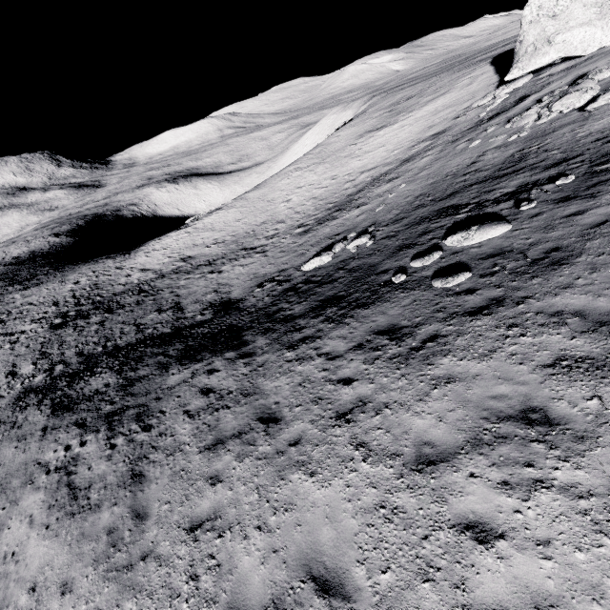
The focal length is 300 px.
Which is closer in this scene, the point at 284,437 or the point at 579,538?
the point at 579,538

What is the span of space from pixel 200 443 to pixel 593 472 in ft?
29.0

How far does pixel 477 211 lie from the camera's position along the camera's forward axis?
12.5 m

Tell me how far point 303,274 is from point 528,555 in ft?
48.4

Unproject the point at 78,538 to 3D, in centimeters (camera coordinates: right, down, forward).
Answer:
(-624, 645, 841)

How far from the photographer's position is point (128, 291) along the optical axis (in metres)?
33.6

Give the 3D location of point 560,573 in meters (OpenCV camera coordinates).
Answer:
(3.08, 3.23, 3.68)

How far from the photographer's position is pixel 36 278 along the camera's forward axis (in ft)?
166

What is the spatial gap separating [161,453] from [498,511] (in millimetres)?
9343

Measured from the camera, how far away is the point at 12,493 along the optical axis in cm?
1194

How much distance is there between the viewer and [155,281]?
33.5 m

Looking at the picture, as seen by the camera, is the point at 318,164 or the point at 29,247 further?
the point at 29,247

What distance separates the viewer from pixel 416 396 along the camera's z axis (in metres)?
6.58

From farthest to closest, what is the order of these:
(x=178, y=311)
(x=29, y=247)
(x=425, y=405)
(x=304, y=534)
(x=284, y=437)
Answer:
(x=29, y=247) > (x=178, y=311) > (x=284, y=437) > (x=425, y=405) > (x=304, y=534)

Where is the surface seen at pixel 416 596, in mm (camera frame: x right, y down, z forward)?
(1522, 3990, 4180)

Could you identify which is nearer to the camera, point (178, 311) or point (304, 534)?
point (304, 534)

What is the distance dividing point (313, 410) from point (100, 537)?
660 centimetres

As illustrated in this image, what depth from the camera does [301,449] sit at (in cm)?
706

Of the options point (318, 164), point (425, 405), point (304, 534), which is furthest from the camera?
point (318, 164)

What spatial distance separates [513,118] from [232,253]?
83.4 feet

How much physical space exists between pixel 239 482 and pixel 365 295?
23.8 feet

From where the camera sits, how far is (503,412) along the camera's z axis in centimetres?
540

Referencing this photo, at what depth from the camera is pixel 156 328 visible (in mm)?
21906
